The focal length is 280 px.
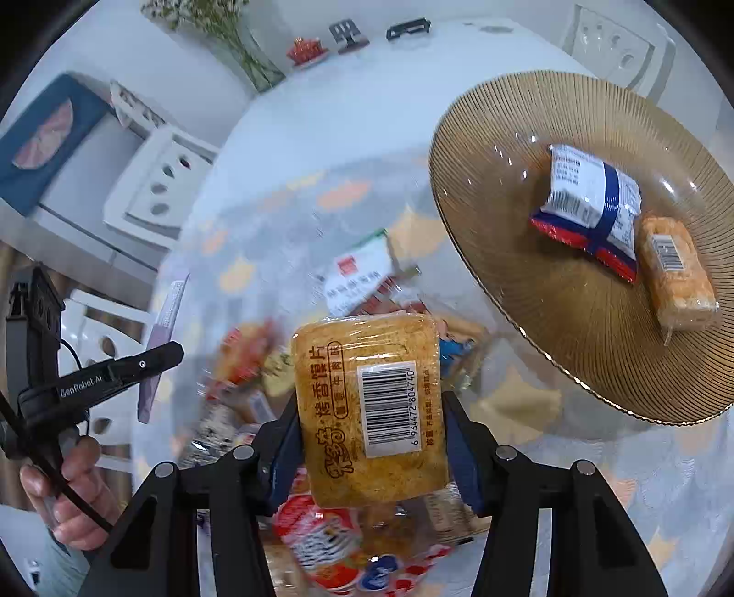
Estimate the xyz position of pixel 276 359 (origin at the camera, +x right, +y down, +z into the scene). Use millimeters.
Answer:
(-65, 25, 194)

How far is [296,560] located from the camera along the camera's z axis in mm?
117

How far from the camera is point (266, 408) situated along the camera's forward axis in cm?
18.6

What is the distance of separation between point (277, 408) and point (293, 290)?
0.103m

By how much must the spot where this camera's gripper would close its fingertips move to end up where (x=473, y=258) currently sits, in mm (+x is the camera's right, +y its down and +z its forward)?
(51, -69, 0)

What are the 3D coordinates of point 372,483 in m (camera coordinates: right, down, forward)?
(0.002, 0.058, 0.092)

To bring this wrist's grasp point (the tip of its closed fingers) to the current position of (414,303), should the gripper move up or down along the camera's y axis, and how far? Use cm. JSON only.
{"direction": "up", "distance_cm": 4.8}

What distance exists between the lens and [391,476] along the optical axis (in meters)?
0.092

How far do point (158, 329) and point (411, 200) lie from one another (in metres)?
0.235

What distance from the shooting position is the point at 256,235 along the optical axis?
11.38 inches

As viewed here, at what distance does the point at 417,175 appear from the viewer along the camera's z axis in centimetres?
22.5

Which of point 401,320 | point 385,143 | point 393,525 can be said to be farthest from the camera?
point 385,143

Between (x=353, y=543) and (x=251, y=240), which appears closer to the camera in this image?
(x=353, y=543)

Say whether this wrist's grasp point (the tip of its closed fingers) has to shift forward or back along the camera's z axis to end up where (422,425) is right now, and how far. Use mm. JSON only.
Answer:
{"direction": "back", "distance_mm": 34}

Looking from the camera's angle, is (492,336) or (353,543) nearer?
(353,543)

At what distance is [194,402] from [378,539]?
235 millimetres

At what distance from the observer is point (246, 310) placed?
0.841ft

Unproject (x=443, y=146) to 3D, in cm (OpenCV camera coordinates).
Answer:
(4.8, -11.3, 15.1)

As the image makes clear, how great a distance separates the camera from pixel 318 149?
31.8cm

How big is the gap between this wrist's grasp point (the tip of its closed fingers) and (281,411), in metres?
0.079

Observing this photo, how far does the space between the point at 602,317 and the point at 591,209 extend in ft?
0.216

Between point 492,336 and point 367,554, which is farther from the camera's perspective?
point 492,336

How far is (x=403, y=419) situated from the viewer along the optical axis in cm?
9.5

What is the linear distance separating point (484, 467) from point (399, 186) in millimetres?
227

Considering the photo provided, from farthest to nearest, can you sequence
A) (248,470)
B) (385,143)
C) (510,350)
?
(385,143) > (510,350) > (248,470)

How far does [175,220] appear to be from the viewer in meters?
0.514

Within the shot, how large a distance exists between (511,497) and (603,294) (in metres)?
0.154
